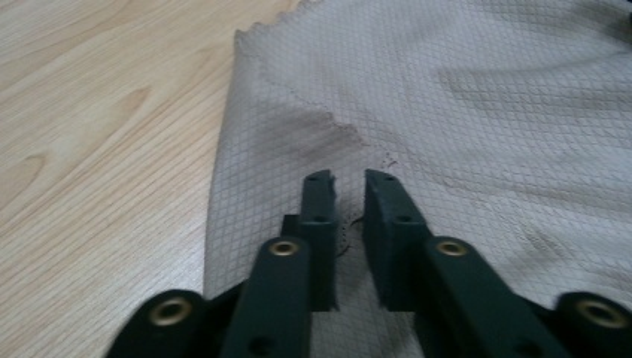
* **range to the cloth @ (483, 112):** 12.7 cm
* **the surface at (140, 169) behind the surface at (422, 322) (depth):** 5.8 cm
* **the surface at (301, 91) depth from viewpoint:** 13.4 cm
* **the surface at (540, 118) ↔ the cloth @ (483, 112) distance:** 2.1 cm
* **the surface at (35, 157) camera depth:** 13.5 cm
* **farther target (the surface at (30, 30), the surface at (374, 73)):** The surface at (30, 30)
